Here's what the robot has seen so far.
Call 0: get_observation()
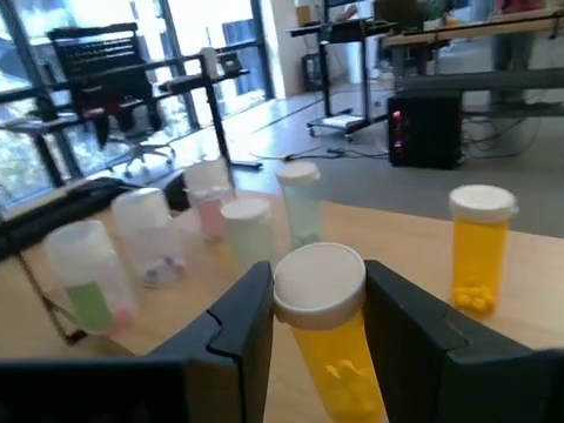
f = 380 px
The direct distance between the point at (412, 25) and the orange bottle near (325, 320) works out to 10 feet.
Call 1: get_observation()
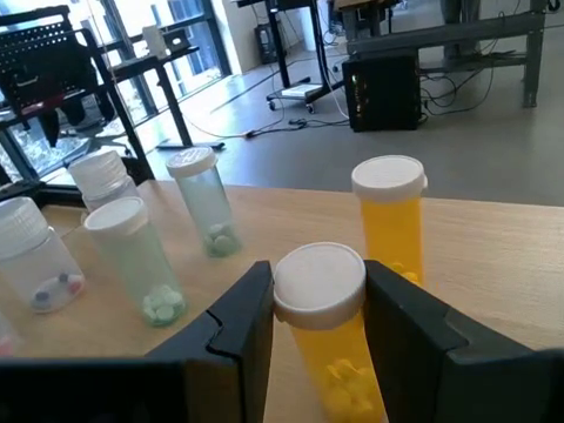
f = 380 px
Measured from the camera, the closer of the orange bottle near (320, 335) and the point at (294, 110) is the orange bottle near (320, 335).
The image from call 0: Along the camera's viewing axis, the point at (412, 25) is 9 feet out.
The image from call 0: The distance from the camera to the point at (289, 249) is 1 foot.
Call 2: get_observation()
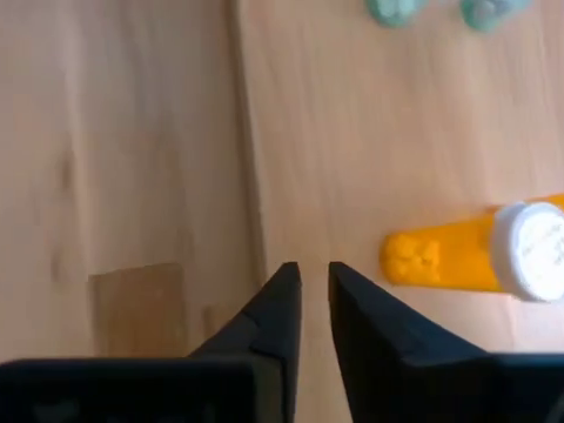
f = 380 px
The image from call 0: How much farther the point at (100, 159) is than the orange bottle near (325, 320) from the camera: 11 feet.
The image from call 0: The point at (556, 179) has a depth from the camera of 7 feet.
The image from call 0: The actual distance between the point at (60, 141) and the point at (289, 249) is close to 12 feet.
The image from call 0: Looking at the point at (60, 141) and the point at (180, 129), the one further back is the point at (180, 129).
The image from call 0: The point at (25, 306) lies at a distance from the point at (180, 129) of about 12 feet.
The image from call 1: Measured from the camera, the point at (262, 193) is 1 foot away.
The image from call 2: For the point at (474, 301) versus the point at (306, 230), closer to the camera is the point at (306, 230).
